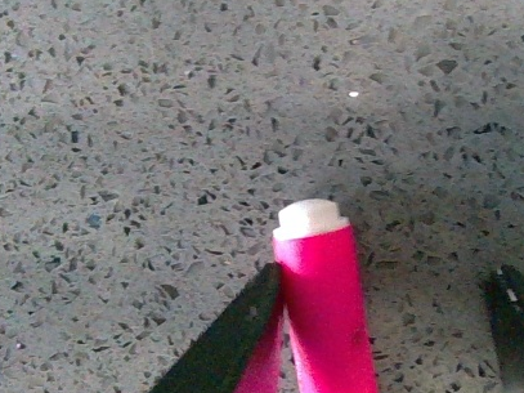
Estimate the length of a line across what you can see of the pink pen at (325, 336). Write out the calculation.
Real size ≈ 1.5 cm
Endpoints: (291, 342), (366, 330)
Size in pixels = sqrt((366 - 291)^2 + (342 - 330)^2) = 76 px
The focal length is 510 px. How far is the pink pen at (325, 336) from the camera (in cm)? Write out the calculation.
Distance from the camera = focal length * real size / size in pixels = 510 * 1.5 / 76 = 10.1 cm
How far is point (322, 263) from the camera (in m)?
0.096
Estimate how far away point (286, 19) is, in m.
0.110
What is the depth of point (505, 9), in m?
0.102
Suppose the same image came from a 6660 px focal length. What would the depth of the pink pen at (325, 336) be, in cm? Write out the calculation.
Distance from the camera = focal length * real size / size in pixels = 6660 * 1.5 / 76 = 131.4 cm
